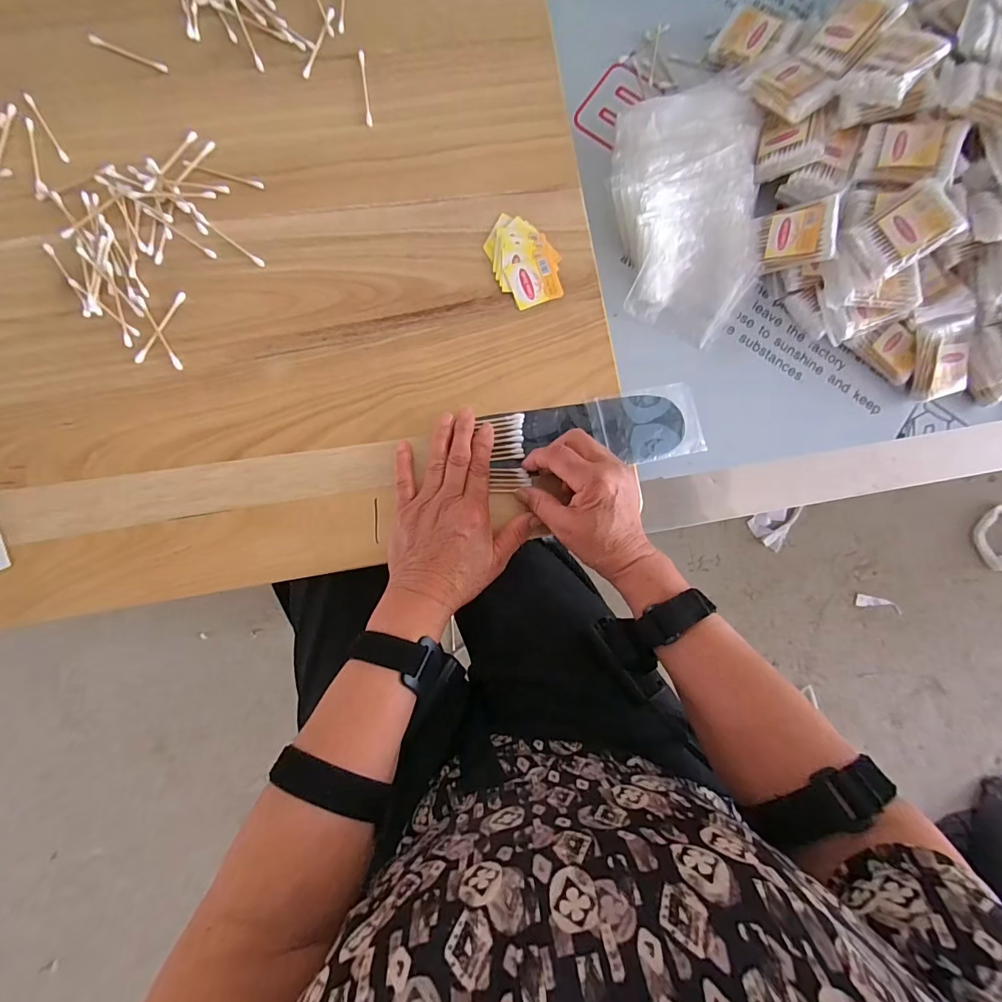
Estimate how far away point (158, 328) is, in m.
0.383
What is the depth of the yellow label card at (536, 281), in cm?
41.0
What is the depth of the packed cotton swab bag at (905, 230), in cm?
40.9
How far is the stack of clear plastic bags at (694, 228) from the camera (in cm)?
45.4
